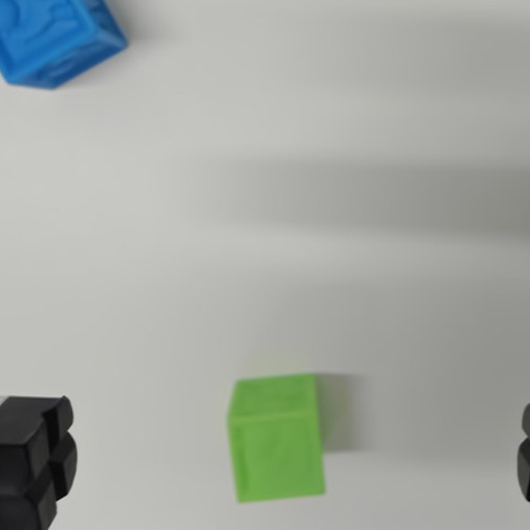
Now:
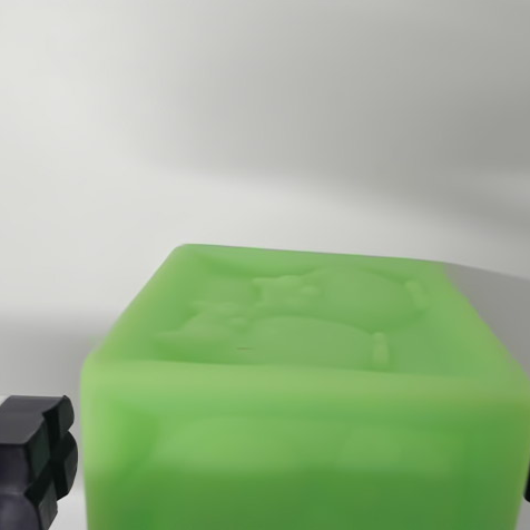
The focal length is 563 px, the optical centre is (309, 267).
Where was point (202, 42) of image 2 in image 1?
[234, 326]
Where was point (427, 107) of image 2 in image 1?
[297, 331]
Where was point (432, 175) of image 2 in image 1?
[302, 348]
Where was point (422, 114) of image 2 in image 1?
[296, 333]
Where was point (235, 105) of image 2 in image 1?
[245, 339]
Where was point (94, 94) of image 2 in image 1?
[207, 343]
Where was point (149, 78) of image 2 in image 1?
[222, 336]
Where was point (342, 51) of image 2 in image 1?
[271, 322]
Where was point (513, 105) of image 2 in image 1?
[320, 327]
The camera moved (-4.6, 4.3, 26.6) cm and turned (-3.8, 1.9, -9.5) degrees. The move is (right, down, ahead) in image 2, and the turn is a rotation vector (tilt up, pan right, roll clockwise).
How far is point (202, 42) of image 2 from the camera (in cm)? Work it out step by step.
Same point in image 1: (234, 326)
Lens distortion: small
With the camera's turn undone = (234, 326) rotated by (3.8, -1.9, 9.5) degrees = (210, 274)
Parallax in y = 274 - 42 = 232 px
Pixels from centre = 274 - 267 = 7 px
Depth = (focal length * move down - pixels from centre * move ahead) / parallax = (563 * 4.3 - 7 * 26.6) / 232 = (2420.9 - 186.2) / 232 = 2234.7 / 232 = 9.6 cm
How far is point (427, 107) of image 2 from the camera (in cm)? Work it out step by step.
Same point in image 1: (297, 331)
Lens distortion: small
With the camera's turn undone = (297, 331) rotated by (3.8, -1.9, 9.5) degrees = (271, 289)
Parallax in y = 289 - 107 = 182 px
Pixels from centre = 289 - 267 = 22 px
Depth = (focal length * move down - pixels from centre * move ahead) / parallax = (563 * 4.3 - 22 * 26.6) / 182 = (2420.9 - 585.2) / 182 = 1835.7 / 182 = 10.1 cm
